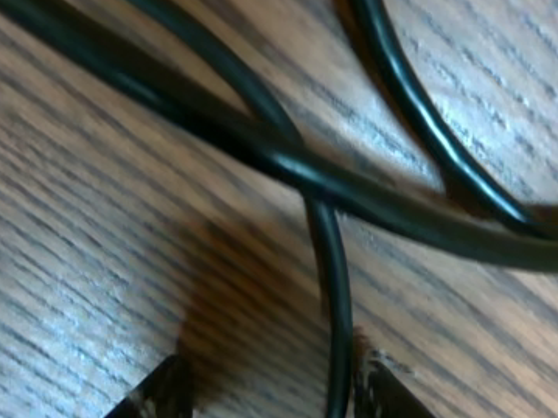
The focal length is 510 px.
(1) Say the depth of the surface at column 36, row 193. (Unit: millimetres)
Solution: It's roughly 86mm from the lens.
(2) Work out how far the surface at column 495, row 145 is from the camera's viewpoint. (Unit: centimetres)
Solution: The depth is 8.7cm.
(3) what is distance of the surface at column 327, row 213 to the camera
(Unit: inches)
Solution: 3.4in or so.
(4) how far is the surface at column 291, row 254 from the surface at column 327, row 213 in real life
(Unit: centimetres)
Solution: Somewhere around 1.0cm.
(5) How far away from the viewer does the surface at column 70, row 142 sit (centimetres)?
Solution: It's about 8.4cm away.
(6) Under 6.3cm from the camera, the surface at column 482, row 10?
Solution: No
